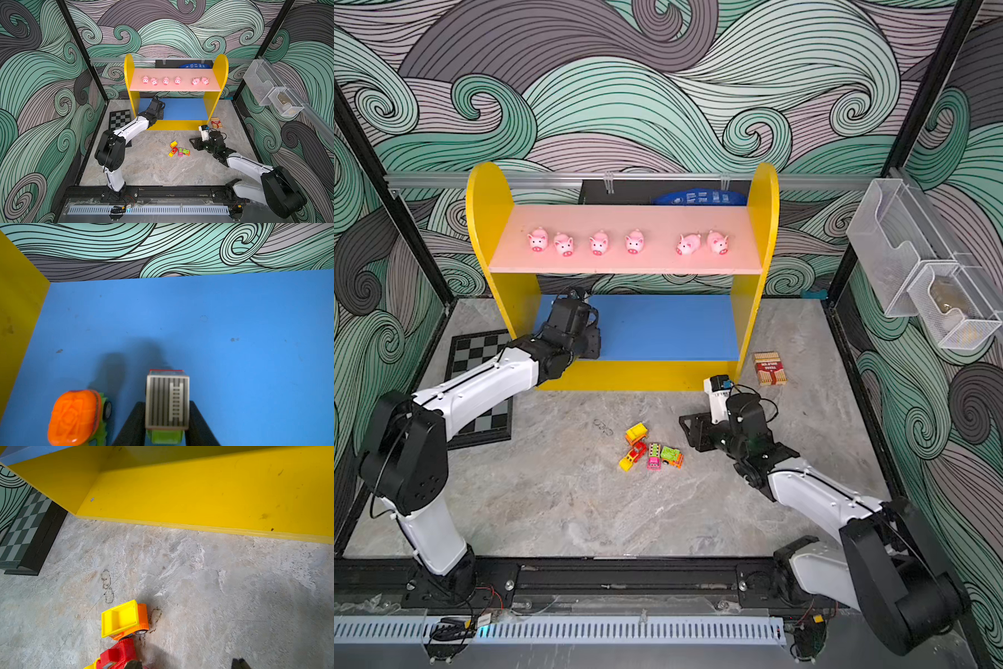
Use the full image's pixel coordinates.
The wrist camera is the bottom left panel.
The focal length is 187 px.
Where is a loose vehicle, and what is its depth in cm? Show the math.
Pixel: (125, 618)
Opposite edges: (101, 628), (146, 612)
Apparent size = √((146 − 101)² + (628 − 612)²) = 48 px
True size ≈ 5.0 cm
Distance = focal length × true size ÷ apparent size = 187 × 5.0 ÷ 48 = 19.5 cm
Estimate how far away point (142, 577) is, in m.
0.246
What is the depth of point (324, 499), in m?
0.169
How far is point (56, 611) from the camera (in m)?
0.302
